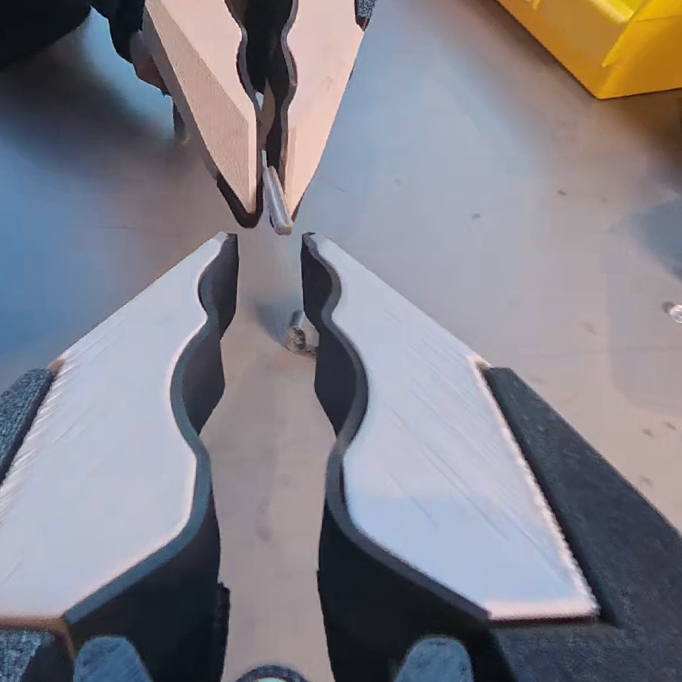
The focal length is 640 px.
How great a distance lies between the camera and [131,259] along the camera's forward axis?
0.805 ft

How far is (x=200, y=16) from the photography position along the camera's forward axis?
16.2cm

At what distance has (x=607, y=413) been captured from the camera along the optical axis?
9.60 inches

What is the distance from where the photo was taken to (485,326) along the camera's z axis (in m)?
0.258

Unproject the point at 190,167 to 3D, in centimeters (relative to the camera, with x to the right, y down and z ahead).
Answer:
(-7.0, -8.1, 28.1)

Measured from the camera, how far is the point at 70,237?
0.246 meters

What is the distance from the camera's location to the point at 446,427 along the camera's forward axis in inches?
3.45

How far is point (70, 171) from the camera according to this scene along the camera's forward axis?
0.267 meters

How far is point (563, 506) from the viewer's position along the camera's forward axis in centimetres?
7.8

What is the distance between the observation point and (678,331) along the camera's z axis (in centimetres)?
27.5
